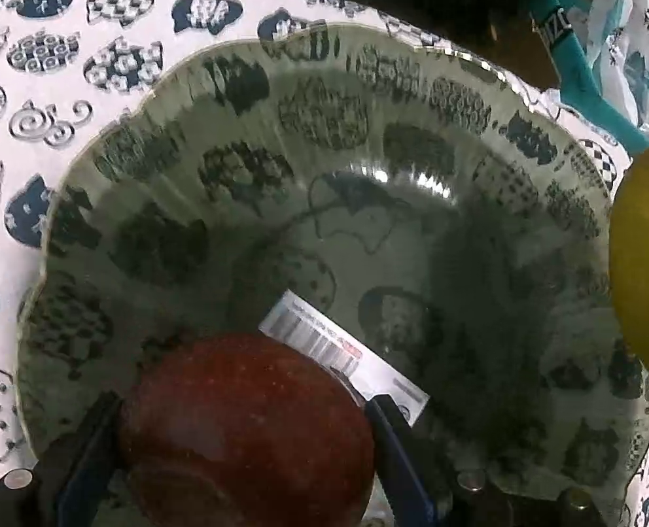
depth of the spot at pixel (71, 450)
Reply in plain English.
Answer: The spot at pixel (71, 450) sits about 0.069 metres away.
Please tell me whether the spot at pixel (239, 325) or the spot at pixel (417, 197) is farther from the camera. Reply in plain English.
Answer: I think the spot at pixel (417, 197).
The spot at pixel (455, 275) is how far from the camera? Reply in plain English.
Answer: Around 0.181 metres.
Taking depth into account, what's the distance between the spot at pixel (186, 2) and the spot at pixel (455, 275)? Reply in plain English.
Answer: About 0.198 metres.
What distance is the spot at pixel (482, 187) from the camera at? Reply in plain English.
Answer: The depth is 0.194 metres.
